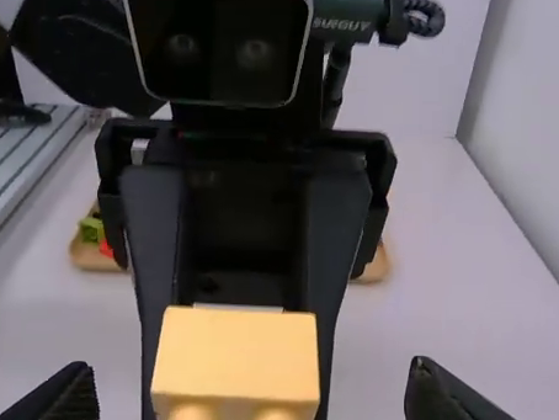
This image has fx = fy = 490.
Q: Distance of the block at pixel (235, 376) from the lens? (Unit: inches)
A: I'd say 3.6 inches.
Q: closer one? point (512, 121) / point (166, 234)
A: Point (166, 234) is closer to the camera.
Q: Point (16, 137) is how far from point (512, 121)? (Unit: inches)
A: That's roughly 30.5 inches.
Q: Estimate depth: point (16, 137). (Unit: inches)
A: The camera is 29.7 inches from point (16, 137).
